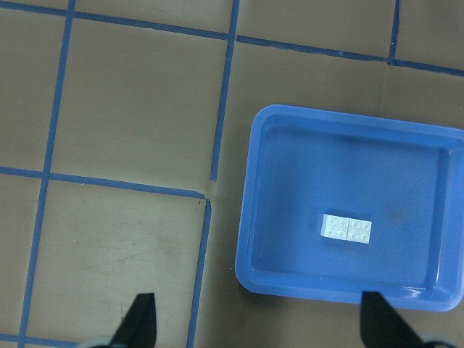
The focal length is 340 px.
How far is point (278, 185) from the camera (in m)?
0.493
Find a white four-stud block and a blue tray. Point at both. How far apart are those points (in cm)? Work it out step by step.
White four-stud block: pixel (338, 228), depth ~ 46.7 cm
Blue tray: pixel (390, 173), depth ~ 49.9 cm
Offset across the image ~ 11.3 cm
Depth offset = 49.9 - 46.7 = 3.2 cm
Total distance = sqrt(offset across the image**2 + depth offset**2) = sqrt(11.3**2 + 3.2**2) = 11.7 cm
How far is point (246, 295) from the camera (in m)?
0.484
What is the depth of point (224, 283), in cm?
49.0
